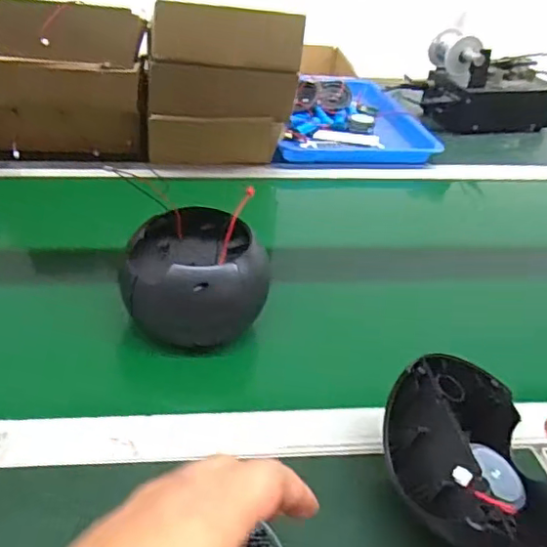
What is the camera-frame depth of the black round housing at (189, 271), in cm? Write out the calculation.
Opposite edges: (118, 277), (270, 277)
Real size parallel to the image plane ≈ 13.1 cm
Size in the image = 270 − 118 = 152 px
Focal length ≈ 570 px
Distance from the camera = focal length × real size / size in the image = 570 × 13.1 / 152 = 49.1 cm
